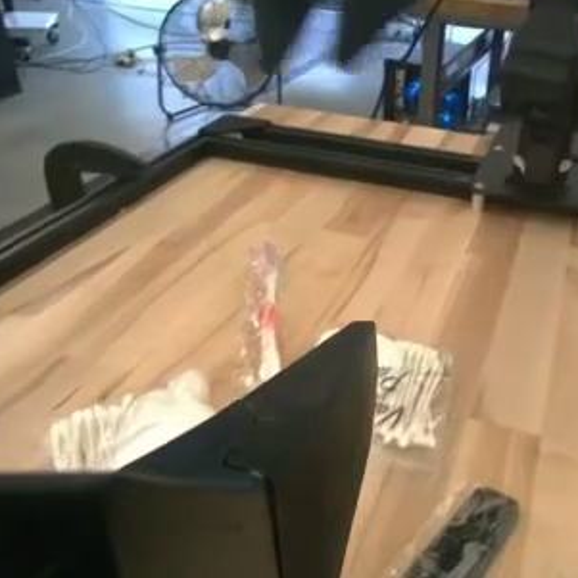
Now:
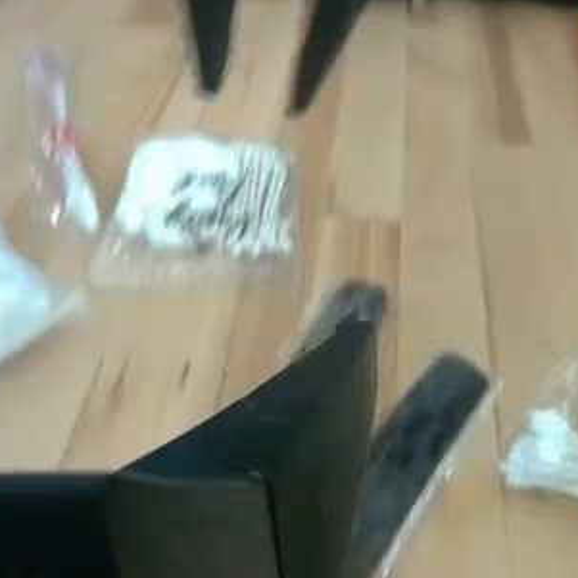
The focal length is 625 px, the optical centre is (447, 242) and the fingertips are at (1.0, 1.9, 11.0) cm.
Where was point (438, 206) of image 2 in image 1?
out of view
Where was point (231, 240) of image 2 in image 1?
[385, 427]
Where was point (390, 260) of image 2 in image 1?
[526, 472]
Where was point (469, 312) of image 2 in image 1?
out of view
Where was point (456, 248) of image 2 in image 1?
out of view
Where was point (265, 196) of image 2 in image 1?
[421, 391]
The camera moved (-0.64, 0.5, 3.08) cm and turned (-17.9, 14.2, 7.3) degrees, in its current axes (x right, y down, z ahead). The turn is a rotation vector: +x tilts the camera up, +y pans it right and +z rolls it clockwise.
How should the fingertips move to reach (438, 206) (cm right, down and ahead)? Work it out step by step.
Match in image 1: out of view, so can't triangulate
Depth ≈ 36.8 cm
Right of the camera = (x - centre x) × depth / focal length = (438 - 447) × 36.8 / 625 = -0.5 cm
Down from the camera = (y - centre y) × depth / focal length = (206 - 242) × 36.8 / 625 = -2.1 cm
Offset = (right, down, depth) - fingertips = (-0.5, -2.1, 36.8) - (1.0, 1.9, 11.0) = (-1.5, -4.0, 25.8) cm
If I closed now, would that point be between the fingertips? no
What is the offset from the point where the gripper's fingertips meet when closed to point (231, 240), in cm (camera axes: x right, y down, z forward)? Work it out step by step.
Match in image 1: (385, 427)
Lens distortion: small
Without the rotation = (385, 427) rotated by (17.9, -14.2, -7.3) degrees = (239, 247)
Shift in x = 239 - 231 = 8 px, too small to triangulate
Depth ≈ 31.8 cm
Right of the camera = (x - centre x) × depth / focal length = (231 - 447) × 31.8 / 625 = -11.0 cm
Down from the camera = (y - centre y) × depth / focal length = (240 - 242) × 31.8 / 625 = -0.1 cm
Offset = (right, down, depth) - fingertips = (-11.0, -0.1, 31.8) - (1.0, 1.9, 11.0) = (-12.0, -2.0, 20.8) cm
If I closed now, would that point be between the fingertips? no
